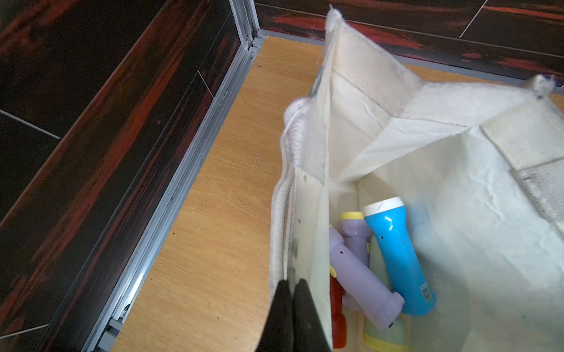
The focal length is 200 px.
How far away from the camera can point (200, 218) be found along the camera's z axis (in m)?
0.349

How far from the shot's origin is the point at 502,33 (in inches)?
14.25

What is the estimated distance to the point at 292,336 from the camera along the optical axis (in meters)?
0.066

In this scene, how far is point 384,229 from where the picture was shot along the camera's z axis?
0.220m

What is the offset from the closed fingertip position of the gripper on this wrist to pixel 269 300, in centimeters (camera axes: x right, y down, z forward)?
(-2.7, 12.6, 20.6)

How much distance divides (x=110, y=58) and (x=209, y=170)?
0.199 metres

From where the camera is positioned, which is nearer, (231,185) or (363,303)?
(363,303)

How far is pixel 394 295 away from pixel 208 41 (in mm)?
525

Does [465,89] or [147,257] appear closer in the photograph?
[465,89]

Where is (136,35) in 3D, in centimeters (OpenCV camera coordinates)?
(-21.9, -19.2, 28.6)

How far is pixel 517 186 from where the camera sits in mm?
131

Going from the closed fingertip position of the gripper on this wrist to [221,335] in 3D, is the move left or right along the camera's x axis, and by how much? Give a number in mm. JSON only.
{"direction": "left", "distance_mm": 99}

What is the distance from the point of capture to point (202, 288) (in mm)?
314

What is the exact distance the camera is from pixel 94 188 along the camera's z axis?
0.292 meters

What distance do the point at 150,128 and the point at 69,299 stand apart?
0.277 metres

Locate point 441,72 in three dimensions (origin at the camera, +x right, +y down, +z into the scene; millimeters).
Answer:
(322, -205, 413)

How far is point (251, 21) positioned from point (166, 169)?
1.265 feet

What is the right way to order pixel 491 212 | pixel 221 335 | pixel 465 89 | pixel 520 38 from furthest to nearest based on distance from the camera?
1. pixel 520 38
2. pixel 221 335
3. pixel 491 212
4. pixel 465 89

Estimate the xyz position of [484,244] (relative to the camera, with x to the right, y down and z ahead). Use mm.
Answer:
(162, 52, 162)

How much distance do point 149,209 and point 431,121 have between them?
46.7 centimetres

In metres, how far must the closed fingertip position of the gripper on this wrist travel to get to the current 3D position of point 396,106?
0.115

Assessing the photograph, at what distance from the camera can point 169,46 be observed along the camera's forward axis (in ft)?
1.115

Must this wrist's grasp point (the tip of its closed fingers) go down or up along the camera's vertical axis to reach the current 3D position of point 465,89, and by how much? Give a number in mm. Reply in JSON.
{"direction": "up", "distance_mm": 98}

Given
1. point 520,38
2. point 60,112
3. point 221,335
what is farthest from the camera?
point 520,38

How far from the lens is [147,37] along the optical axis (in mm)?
301

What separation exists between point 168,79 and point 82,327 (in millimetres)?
421
